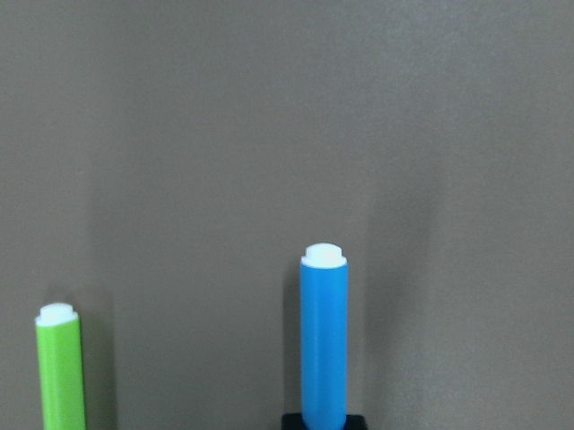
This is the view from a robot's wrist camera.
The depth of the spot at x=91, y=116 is 6.6 in.
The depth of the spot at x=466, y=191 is 6.3 in.
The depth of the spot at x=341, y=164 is 6.4 in.
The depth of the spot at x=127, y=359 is 6.9 in.
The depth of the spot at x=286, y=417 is 6.1 in.
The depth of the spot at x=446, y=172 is 6.3 in.
